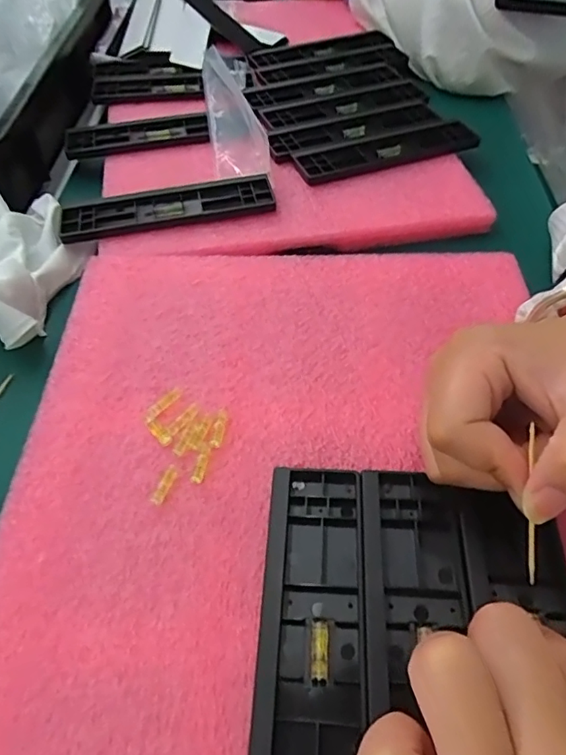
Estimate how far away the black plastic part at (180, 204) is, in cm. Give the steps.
Opposite edges: (60, 226), (272, 192)
Real span ≈ 16.4 cm
Span in pixels = √((272 - 60)² + (226 - 192)²) = 215 px
Focal length ≈ 530 px
Distance = focal length × real span / span in pixels = 530 × 16.4 / 215 = 40.4 cm
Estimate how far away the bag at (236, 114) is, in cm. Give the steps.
Opposite edges: (212, 45), (234, 177)
Real span ≈ 12.0 cm
Span in pixels = √((234 - 212)² + (177 - 45)²) = 134 px
Distance = focal length × real span / span in pixels = 530 × 12.0 / 134 = 47.5 cm
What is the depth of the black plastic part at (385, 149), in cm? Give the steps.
Opposite edges: (298, 172), (474, 133)
Real span ≈ 15.4 cm
Span in pixels = √((474 - 298)² + (172 - 133)²) = 180 px
Distance = focal length × real span / span in pixels = 530 × 15.4 / 180 = 45.3 cm
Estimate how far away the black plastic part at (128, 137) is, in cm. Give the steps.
Opposite edges: (64, 146), (208, 126)
Real span ≈ 13.0 cm
Span in pixels = √((208 - 64)² + (146 - 126)²) = 145 px
Distance = focal length × real span / span in pixels = 530 × 13.0 / 145 = 47.5 cm
